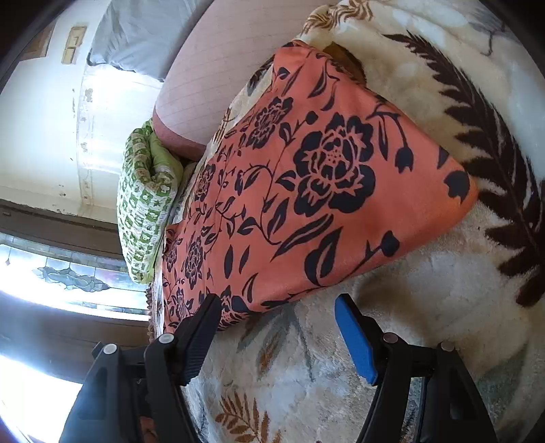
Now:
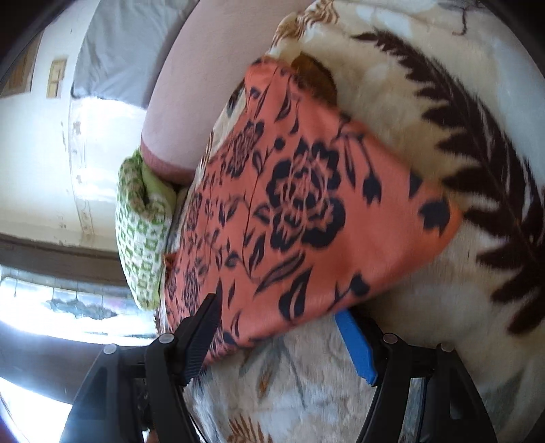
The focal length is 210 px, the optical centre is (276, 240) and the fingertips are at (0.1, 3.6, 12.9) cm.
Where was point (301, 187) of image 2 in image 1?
[331, 157]
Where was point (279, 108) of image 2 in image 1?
[313, 86]
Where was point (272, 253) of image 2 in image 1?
[296, 217]
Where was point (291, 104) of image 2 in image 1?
[327, 83]
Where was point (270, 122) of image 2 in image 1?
[302, 98]
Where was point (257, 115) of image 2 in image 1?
[286, 92]
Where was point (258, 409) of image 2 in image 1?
[257, 385]
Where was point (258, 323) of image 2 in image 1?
[277, 284]
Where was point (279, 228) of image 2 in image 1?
[305, 194]
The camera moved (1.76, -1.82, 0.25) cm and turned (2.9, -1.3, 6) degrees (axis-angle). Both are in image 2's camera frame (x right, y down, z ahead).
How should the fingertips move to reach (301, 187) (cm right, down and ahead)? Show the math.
In image 1: (331, 157)
Lens distortion: too large to triangulate
Depth ≈ 12.0 cm
Right of the camera = (x - centre x) * depth / focal length = (301 - 276) * 12.0 / 210 = 1.4 cm
Down from the camera = (y - centre y) * depth / focal length = (187 - 240) * 12.0 / 210 = -3.0 cm
From the fingertips = (right, down, depth) - fingertips = (1.4, -3.0, 12.0) - (0.1, 3.6, 12.9) = (1.3, -6.6, -0.9) cm
Would closing now pinch that exact spot? no
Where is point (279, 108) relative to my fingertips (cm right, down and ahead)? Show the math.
In image 1: (313, 86)
Lens distortion: too large to triangulate
Depth ≈ 14.3 cm
Right of the camera ≈ 0.3 cm
Down from the camera ≈ -10.5 cm
From the fingertips = (right, down, depth) - fingertips = (0.3, -10.5, 14.3) - (0.1, 3.6, 12.9) = (0.2, -14.1, 1.4) cm
Would closing now pinch that exact spot? no
